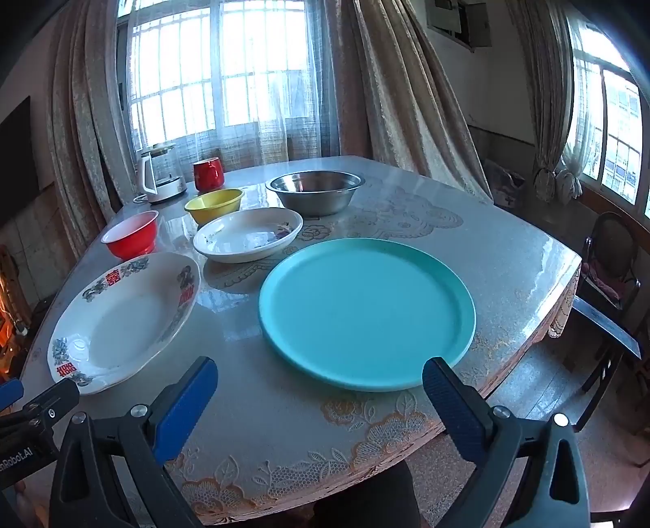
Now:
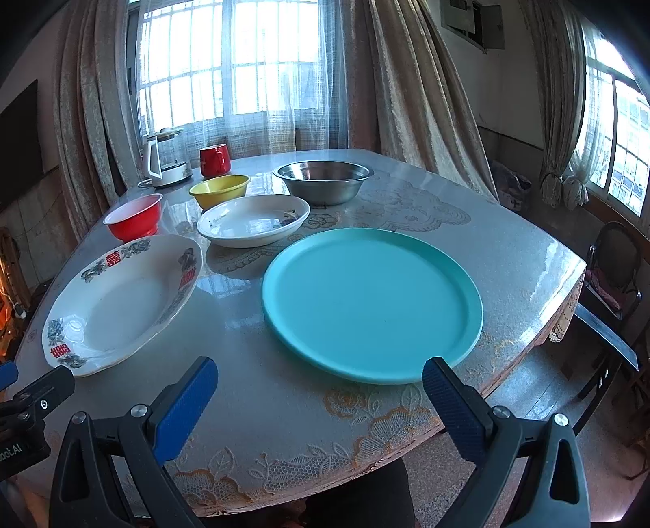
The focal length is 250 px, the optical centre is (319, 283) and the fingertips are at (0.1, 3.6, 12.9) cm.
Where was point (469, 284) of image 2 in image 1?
[462, 288]
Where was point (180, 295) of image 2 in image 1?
[180, 313]
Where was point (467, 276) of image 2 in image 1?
[459, 281]
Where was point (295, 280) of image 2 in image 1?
[290, 293]
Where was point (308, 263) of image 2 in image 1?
[303, 275]
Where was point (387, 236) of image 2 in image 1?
[379, 244]
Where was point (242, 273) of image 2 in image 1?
[239, 287]
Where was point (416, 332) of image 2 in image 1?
[409, 339]
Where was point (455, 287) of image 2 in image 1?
[447, 292]
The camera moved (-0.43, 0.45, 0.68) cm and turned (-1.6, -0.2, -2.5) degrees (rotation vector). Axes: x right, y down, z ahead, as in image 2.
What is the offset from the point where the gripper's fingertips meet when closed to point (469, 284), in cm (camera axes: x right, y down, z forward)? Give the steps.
Match in image 1: (462, 288)
Lens distortion: too large to triangulate
Depth by eye ≈ 20.9 cm
Right of the camera ≈ 14.5 cm
Down from the camera ≈ 0.1 cm
From the fingertips = (right, down, depth) - fingertips = (14.5, 0.1, 20.9) - (0.1, 3.6, 12.9) = (14.4, -3.5, 8.0) cm
Between the fingers? no
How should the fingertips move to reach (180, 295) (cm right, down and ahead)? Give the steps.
Match in image 1: (180, 313)
Lens distortion: too large to triangulate
Depth by eye ≈ 17.5 cm
Right of the camera ≈ -11.0 cm
Down from the camera ≈ 1.0 cm
From the fingertips = (right, down, depth) - fingertips = (-11.0, 1.0, 17.5) - (0.1, 3.6, 12.9) = (-11.1, -2.6, 4.6) cm
Between the fingers? no
